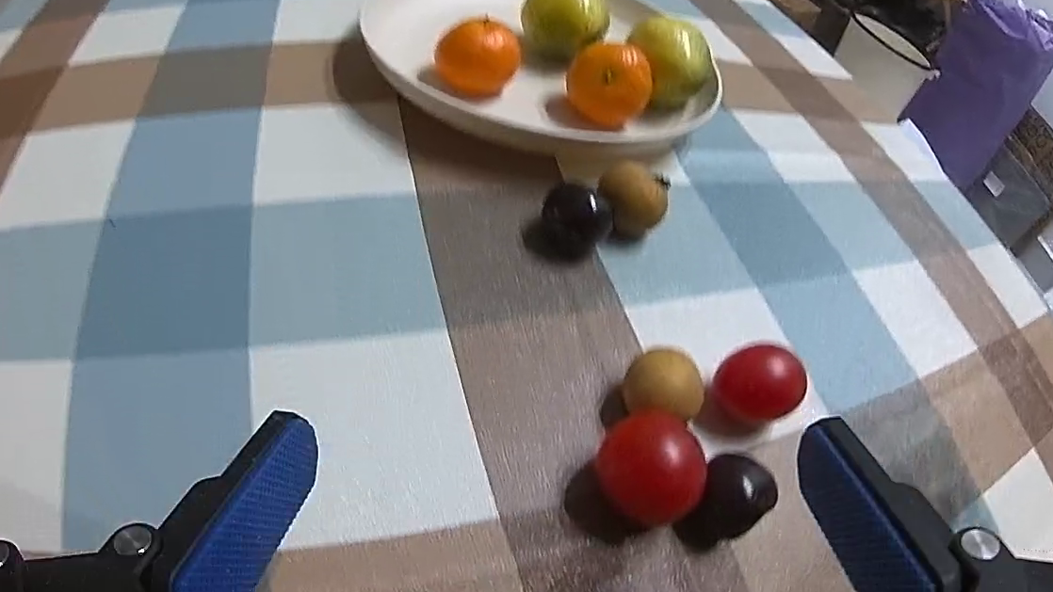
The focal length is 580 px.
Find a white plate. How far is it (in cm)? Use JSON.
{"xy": [413, 6], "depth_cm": 36.7}
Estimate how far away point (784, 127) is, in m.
0.401
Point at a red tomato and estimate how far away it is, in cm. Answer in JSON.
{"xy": [648, 465], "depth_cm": 16.8}
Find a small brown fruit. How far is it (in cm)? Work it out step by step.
Position in the image: (638, 198)
Edge pixels: (623, 161), (650, 229)
Apparent size = √((650 - 623)² + (229 - 161)²) = 73 px
True size ≈ 3.4 cm
Depth = focal length × true size / apparent size = 580 × 3.4 / 73 = 27.0 cm
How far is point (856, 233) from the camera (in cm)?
33.5
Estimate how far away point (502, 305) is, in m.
0.237
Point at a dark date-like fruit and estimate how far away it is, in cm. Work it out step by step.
Position in the image: (575, 215)
Edge pixels: (576, 184), (576, 258)
Apparent size = 258 - 184 = 74 px
True size ≈ 3.3 cm
Depth = focal length × true size / apparent size = 580 × 3.3 / 74 = 25.9 cm
